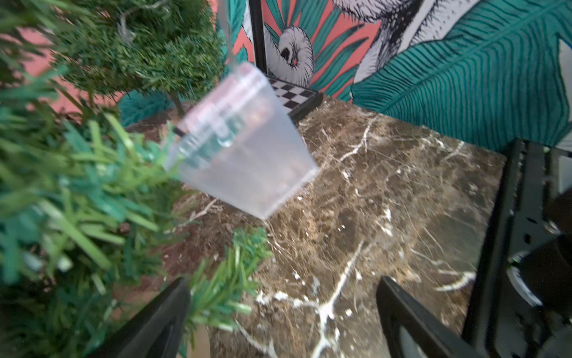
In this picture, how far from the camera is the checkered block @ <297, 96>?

Approximately 0.514 meters

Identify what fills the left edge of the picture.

artificial-looking green plants

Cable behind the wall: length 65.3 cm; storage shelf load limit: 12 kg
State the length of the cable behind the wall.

65.3 cm

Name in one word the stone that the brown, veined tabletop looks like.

marble

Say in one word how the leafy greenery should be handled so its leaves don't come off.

gently

